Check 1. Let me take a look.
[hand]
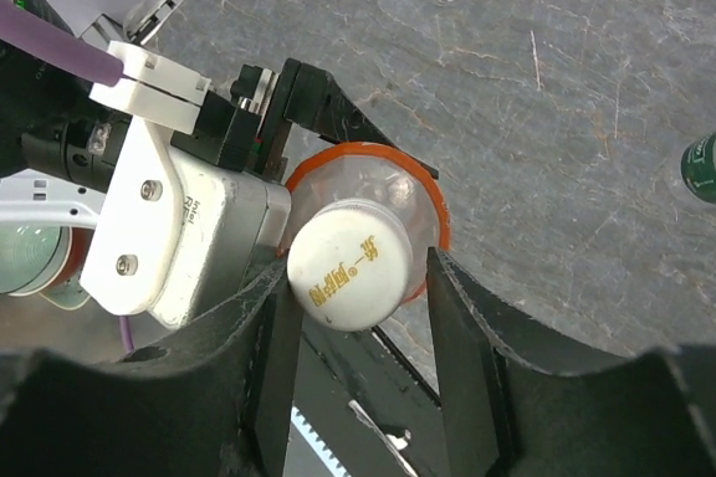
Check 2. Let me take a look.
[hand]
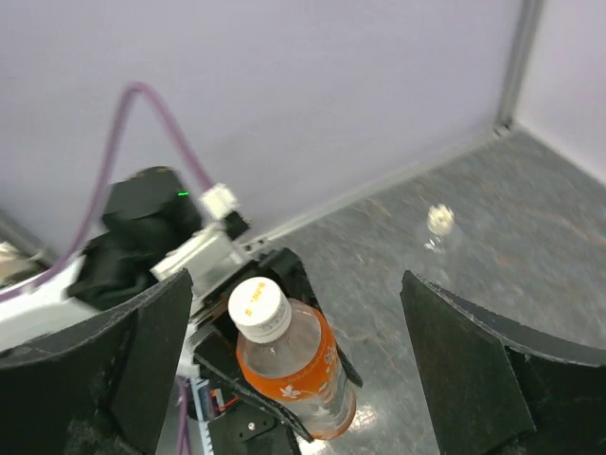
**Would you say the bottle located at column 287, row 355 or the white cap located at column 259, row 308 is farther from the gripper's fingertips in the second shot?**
bottle

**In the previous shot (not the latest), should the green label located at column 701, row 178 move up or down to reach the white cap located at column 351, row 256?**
down

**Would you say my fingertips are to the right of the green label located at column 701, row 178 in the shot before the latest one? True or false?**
false

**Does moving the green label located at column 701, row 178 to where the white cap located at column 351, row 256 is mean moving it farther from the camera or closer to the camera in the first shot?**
closer

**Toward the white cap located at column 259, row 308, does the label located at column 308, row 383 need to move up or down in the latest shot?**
up

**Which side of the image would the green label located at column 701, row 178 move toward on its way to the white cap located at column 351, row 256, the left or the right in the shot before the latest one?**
left

